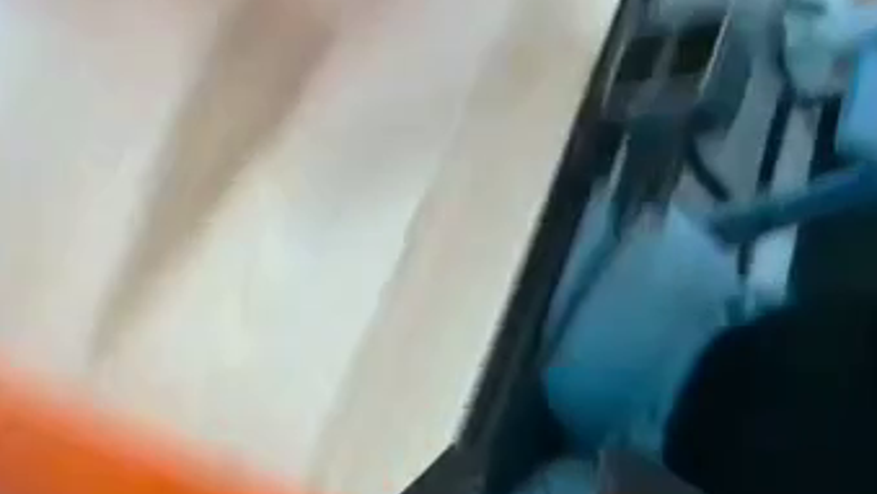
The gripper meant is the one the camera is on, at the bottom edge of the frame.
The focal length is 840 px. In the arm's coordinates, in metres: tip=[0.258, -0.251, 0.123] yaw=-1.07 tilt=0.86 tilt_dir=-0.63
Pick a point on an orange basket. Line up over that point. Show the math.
Orange basket: pixel (89, 492)
Spot straight below the gripper: (112, 415)
Gap right in the picture ≈ -0.006 m
Gap up in the picture ≈ -0.017 m
Picture right, in the arm's axes = (cos(yaw), sin(yaw)) = (cos(-1.07), sin(-1.07)) = (0.480, -0.877)
Picture up, in the arm's axes = (-sin(yaw), cos(yaw)) = (0.877, 0.480)
Move = gap right × picture right + gap up × picture up = -0.006 × (0.480, -0.877) + (-0.017) × (0.877, 0.480) = (-0.018, -0.003) m
New position = tip + move = (0.258, -0.251) + (-0.018, -0.003) = (0.240, -0.254) m
Length of the move = √((-0.018)² + (-0.003)²) = 0.018 m
Lined up already (within 0.02 m)? 0.018 < 0.02, so yes
